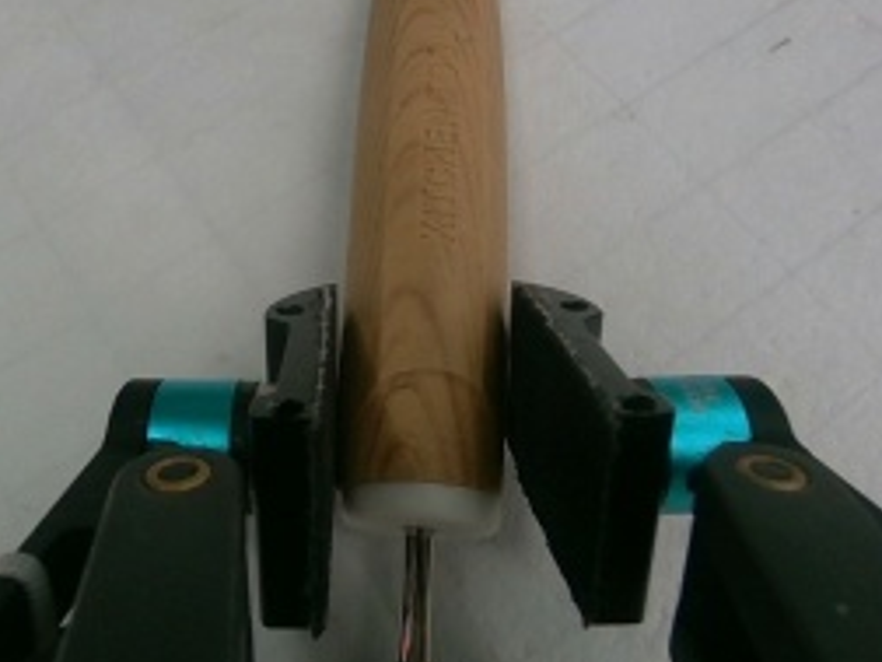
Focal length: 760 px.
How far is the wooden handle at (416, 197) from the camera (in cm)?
10.1
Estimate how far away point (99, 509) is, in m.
0.069
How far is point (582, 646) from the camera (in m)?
0.105
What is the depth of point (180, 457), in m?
0.068
